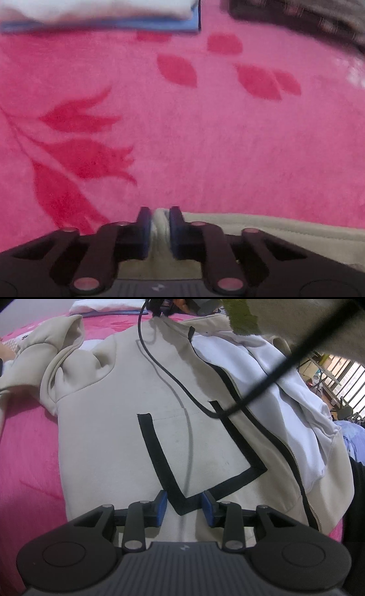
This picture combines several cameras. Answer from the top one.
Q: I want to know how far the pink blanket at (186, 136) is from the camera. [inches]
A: roughly 7.9 in
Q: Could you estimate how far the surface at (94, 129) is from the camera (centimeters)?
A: roughly 20.0 cm
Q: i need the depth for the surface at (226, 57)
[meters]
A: roughly 0.263 m
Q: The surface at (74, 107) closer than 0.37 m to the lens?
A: yes
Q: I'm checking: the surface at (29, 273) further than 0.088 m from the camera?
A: no
